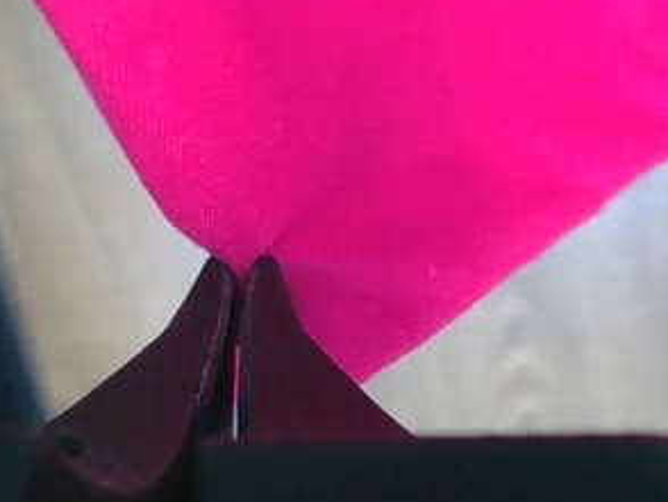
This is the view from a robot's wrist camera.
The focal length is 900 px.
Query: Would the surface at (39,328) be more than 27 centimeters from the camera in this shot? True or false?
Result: true
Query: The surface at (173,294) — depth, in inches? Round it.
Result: approx. 14 inches
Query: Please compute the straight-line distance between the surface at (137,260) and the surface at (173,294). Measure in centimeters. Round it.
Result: approx. 2 centimeters
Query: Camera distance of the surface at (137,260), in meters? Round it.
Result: approx. 0.34 meters
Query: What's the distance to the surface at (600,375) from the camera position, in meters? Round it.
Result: approx. 0.34 meters
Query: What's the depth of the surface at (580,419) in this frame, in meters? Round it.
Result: approx. 0.35 meters
